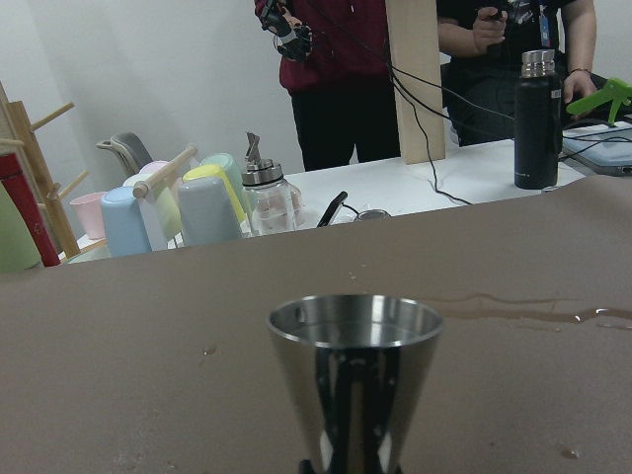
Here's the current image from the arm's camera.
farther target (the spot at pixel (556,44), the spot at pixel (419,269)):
The spot at pixel (556,44).
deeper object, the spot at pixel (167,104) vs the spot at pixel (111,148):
The spot at pixel (167,104).
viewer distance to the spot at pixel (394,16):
97.1 centimetres.
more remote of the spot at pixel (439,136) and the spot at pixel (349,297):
The spot at pixel (439,136).
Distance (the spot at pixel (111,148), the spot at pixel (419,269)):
132.3 centimetres.
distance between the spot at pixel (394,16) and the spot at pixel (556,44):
71.7 centimetres.
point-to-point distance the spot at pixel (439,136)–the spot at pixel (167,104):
161.7 centimetres.
